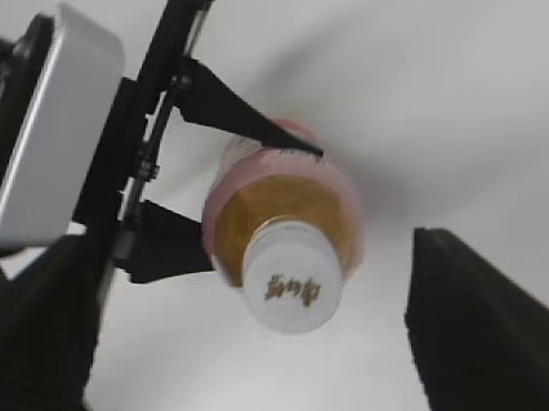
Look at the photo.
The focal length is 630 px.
estimated 3D distance, the point at (517, 183) to the point at (539, 52): 3.6 inches.
true distance the point at (281, 369) to the point at (254, 30): 9.2 inches.
point-to-point distance the point at (317, 115)–the point at (380, 16): 3.4 inches.
the point at (254, 30) camera depth: 17.8 inches.
the point at (539, 52) distance from viewpoint: 16.5 inches.
